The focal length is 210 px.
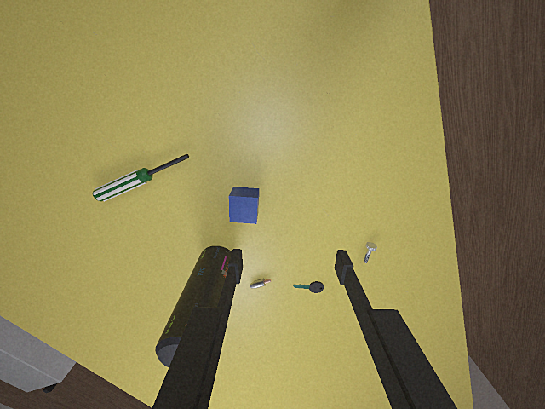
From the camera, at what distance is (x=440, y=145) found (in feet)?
0.752

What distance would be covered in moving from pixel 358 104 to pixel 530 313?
2.766 metres

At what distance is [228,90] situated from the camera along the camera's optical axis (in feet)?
0.681

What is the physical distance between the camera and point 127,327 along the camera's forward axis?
38.4 cm

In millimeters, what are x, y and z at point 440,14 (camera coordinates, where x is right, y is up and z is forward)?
(714, 805, 871)

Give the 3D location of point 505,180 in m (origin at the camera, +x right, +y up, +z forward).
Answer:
(1.360, 0.142, 1.197)

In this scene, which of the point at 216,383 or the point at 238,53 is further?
the point at 216,383

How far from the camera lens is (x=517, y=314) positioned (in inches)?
68.04

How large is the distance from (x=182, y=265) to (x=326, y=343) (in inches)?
12.36

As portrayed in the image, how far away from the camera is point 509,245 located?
1.408 meters

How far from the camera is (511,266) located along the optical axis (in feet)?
4.889

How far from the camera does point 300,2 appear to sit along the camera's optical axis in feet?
0.580

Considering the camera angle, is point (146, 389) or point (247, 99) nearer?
point (247, 99)

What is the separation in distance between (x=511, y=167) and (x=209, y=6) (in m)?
1.719

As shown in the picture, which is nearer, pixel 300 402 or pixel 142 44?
pixel 142 44

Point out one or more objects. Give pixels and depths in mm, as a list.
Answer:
- plug (260, 283): 315 mm
- bolt (370, 247): 278 mm
- can (195, 295): 216 mm
- screwdriver (130, 181): 235 mm
- block (243, 204): 234 mm
- key (312, 286): 327 mm

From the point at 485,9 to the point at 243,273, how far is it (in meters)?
1.428

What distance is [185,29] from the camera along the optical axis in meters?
0.186
